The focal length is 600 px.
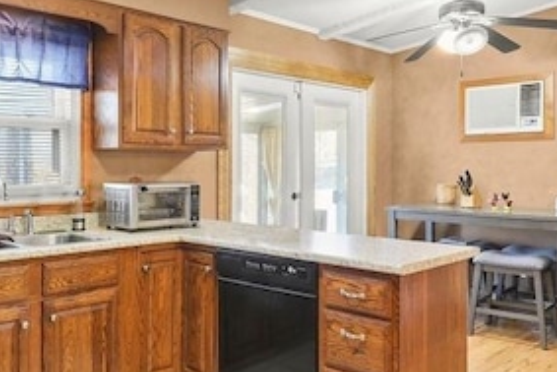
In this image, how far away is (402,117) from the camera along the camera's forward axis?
595 centimetres

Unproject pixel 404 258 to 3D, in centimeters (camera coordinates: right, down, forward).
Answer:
(48, 28, 240)

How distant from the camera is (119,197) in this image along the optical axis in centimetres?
329

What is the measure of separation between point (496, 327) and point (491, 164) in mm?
1411

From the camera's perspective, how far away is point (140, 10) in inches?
136

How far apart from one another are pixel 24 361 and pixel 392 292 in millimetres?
1596

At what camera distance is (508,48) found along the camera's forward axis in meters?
3.99

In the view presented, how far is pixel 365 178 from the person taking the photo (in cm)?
574

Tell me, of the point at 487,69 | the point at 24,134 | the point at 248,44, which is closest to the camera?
the point at 24,134

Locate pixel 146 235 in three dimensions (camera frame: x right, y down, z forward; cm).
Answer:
(-70, 25, 312)

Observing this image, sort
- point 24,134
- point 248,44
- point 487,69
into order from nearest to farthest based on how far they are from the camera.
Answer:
point 24,134 → point 248,44 → point 487,69

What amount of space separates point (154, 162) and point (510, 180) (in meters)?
3.16

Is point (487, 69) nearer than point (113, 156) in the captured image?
No

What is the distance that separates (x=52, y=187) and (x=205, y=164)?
3.81 feet

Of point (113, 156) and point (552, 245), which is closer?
point (113, 156)

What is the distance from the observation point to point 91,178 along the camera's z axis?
11.4 feet

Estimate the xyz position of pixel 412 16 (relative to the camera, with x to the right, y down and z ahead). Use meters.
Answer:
(1.13, -1.46, 5.11)

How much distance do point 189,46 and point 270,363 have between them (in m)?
1.94

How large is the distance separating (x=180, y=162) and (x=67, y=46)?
42.4 inches

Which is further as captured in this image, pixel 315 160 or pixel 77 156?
pixel 315 160

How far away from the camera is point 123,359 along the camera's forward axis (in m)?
2.94

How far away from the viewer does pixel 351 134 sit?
5.68m

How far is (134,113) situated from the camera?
3338 millimetres
